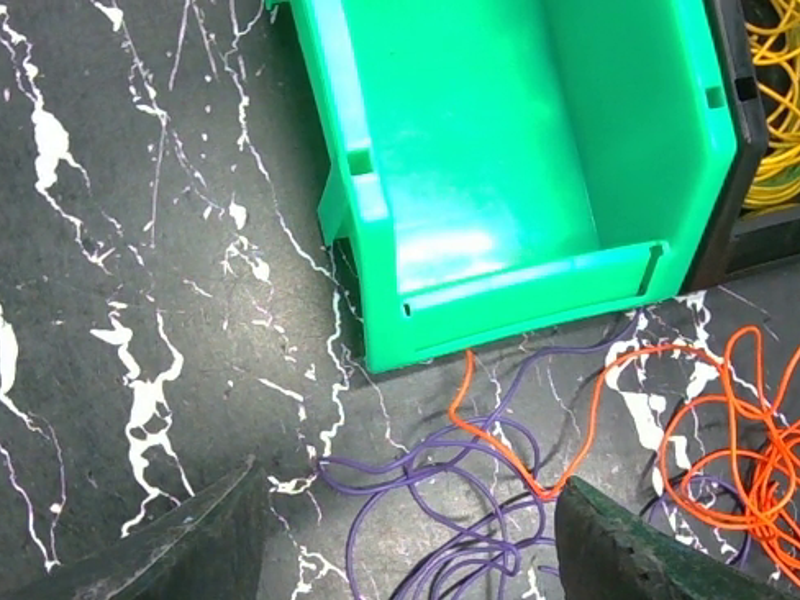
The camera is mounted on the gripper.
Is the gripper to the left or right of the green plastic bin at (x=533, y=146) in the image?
Left.
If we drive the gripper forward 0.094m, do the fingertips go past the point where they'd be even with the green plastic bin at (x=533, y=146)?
No.
